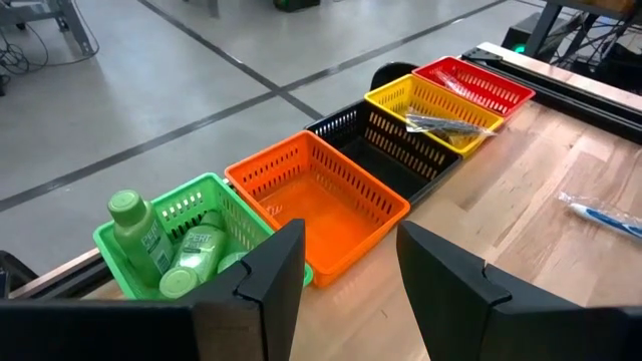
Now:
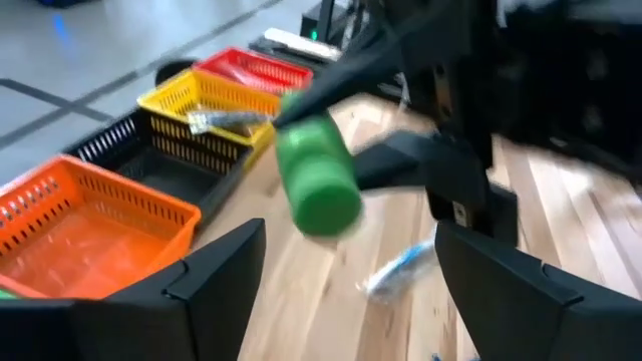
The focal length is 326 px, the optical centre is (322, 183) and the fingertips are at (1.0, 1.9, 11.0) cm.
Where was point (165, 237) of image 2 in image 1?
[368, 219]
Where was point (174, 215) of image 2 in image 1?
[382, 202]
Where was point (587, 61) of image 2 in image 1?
out of view
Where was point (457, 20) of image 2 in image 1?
out of view
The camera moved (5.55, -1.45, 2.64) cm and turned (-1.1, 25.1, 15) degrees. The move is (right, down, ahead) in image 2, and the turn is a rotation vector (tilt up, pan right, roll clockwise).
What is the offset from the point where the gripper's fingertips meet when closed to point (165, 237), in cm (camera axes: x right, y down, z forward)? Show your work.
Same point in image 1: (368, 219)
Lens distortion: small
With the camera's turn undone = (368, 219) rotated by (1.1, -25.1, -15) degrees = (231, 219)
Shift in x = 231 − 165 = 66 px
Pixels from centre = 231 − 322 = -91 px
Depth = (focal length × move right − pixels from centre × move ahead) / shift = (326 × 5.55 − (-91) × 2.64) / 66 = (1809.3 − (-240.24)) / 66 = 2049.54 / 66 = 31.1 cm
Right of the camera ≈ -15.2 cm
Down from the camera ≈ 5.1 cm
From the fingertips = (right, down, depth) − fingertips = (-15.2, 5.1, 31.1) − (1.0, 1.9, 11.0) = (-16.2, 3.2, 20.1) cm
Between the fingers? no
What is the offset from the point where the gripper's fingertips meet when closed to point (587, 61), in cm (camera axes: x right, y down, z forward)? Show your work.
Same point in image 1: out of view, so can't triangulate
Estimated depth ≈ 11.2 cm
Right of the camera = (x − centre x) × depth / focal length = (587 − 322) × 11.2 / 326 = 9.1 cm
Down from the camera = (y − centre y) × depth / focal length = (61 − 183) × 11.2 / 326 = -4.2 cm
From the fingertips = (right, down, depth) − fingertips = (9.1, -4.2, 11.2) − (1.0, 1.9, 11.0) = (8.1, -6.1, 0.2) cm
Between the fingers? no
